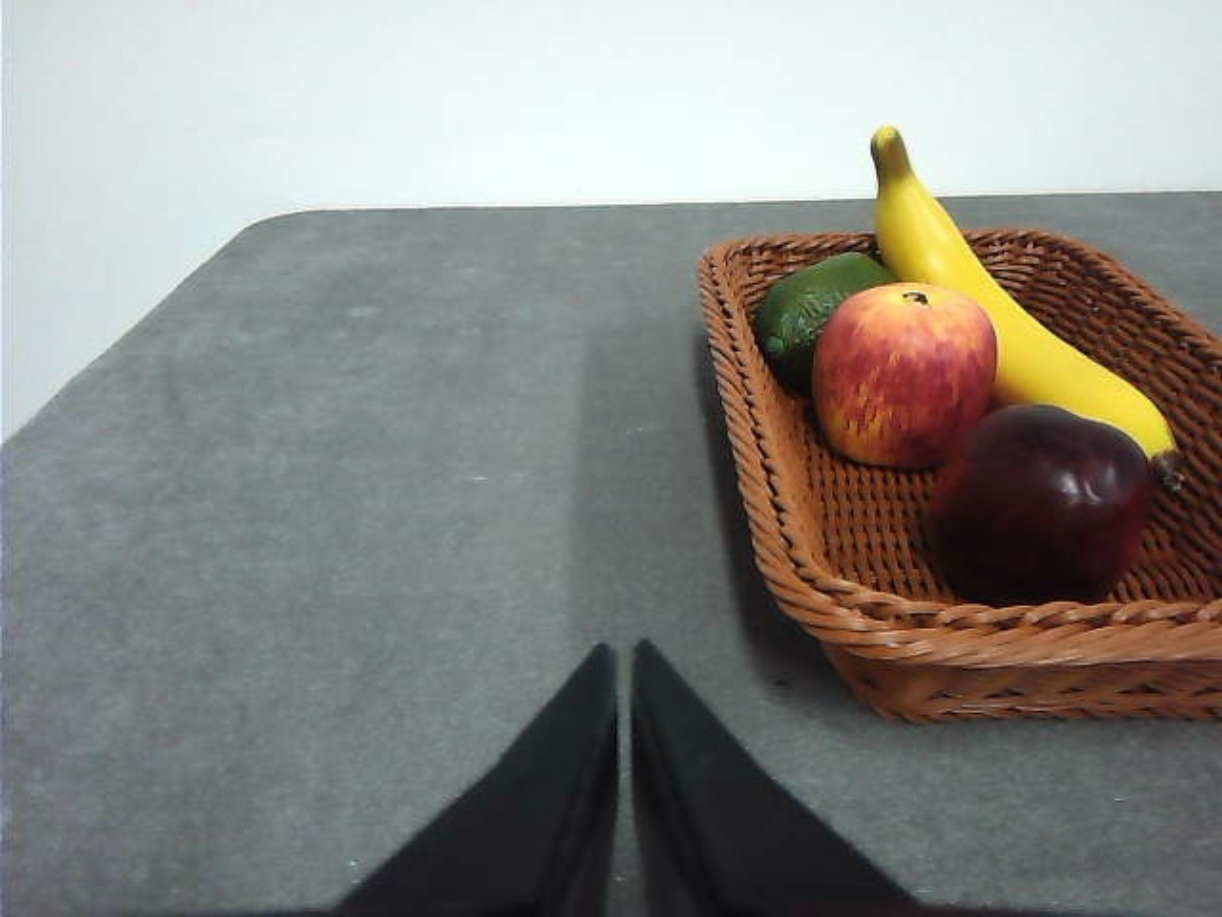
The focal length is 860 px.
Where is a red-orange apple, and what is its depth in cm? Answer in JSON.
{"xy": [905, 358], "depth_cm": 31.9}
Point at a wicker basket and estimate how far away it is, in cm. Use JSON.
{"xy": [1075, 291], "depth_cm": 41.8}
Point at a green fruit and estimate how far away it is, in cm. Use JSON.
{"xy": [799, 304], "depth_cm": 38.9}
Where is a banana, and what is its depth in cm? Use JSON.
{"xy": [1041, 371], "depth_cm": 34.7}
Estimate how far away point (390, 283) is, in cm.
57.0
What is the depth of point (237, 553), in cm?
33.2
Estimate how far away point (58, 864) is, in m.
0.225
